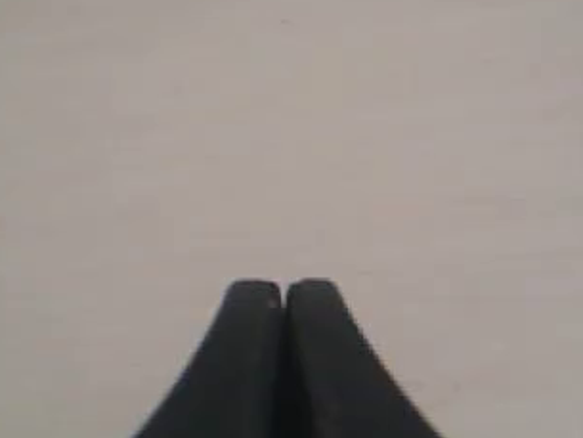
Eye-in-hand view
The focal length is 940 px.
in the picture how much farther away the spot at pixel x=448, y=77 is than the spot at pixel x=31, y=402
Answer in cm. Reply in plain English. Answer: The spot at pixel x=448, y=77 is 15.0 cm farther back.
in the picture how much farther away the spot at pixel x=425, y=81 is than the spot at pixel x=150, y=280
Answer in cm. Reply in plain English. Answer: The spot at pixel x=425, y=81 is 10.5 cm farther back.
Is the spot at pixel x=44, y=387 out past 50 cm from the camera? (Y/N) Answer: N
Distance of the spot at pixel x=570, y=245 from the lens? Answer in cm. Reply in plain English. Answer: Depth: 40.1 cm.
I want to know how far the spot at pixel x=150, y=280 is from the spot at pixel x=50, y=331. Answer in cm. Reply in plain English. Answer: It comes to 4.4 cm.
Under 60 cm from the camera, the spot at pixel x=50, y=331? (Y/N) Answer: Y
